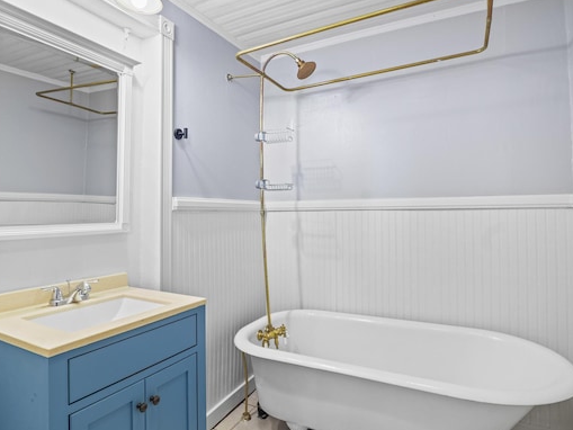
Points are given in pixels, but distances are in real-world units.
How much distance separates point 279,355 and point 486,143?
1.67m

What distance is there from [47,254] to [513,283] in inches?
92.3

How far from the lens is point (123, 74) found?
175cm

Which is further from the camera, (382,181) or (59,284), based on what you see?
(382,181)

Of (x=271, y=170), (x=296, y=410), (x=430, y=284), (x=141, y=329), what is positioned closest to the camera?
(x=141, y=329)

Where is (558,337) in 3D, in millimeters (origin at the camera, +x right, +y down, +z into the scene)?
(1449, 650, 1988)

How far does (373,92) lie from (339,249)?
42.3 inches

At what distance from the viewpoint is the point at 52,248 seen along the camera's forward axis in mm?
1451

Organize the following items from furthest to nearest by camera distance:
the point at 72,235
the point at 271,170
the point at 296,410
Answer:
the point at 271,170 > the point at 296,410 > the point at 72,235

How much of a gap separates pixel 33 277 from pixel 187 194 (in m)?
0.86

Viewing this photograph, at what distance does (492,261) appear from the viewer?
82.9 inches

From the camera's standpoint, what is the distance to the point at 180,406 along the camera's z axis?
4.62 ft

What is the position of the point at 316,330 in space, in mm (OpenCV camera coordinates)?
(195, 752, 2364)

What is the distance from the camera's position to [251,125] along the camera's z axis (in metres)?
2.62

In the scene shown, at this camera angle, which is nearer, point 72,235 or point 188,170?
point 72,235

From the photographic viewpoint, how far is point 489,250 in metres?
2.11

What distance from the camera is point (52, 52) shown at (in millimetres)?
1458

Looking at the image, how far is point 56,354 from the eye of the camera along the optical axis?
0.97m

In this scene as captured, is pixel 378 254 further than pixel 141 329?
Yes

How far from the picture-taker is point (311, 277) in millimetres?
2581

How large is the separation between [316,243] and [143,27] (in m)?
1.68

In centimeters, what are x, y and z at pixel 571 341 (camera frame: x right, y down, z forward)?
(149, 66, 196)

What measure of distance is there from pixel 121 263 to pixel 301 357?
100 cm
